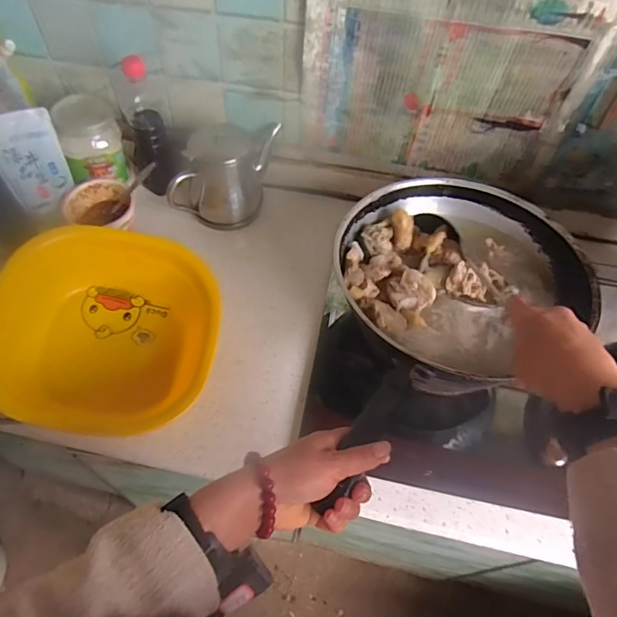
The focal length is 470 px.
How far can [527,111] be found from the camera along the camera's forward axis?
71.3cm

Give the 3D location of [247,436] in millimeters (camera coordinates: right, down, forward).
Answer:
(-80, 168, 603)

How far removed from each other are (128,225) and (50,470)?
0.93 m

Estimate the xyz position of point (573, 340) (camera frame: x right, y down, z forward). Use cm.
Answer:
(20.3, 2.5, 37.2)

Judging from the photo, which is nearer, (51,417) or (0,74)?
(51,417)

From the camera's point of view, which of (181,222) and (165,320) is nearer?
(165,320)

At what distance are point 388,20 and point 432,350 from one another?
1.451ft

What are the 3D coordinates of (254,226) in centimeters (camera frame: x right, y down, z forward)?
(-9.8, -14.4, 82.5)

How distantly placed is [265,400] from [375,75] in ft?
1.64

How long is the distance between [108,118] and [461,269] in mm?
621

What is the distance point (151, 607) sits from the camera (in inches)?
11.67

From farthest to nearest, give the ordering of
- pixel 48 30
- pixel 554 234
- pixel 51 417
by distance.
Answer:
pixel 48 30, pixel 554 234, pixel 51 417

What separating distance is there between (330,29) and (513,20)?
233mm

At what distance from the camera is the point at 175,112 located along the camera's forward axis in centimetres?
79.7

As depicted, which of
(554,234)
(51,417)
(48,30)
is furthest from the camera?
(48,30)

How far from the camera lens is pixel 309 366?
2.208ft

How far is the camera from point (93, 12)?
701 mm

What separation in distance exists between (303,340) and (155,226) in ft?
1.05

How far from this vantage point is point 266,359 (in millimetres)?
670

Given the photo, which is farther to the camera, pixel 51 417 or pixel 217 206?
pixel 217 206

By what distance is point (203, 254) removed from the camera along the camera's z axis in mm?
789

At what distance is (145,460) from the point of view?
0.61 meters

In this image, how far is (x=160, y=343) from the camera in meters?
0.67
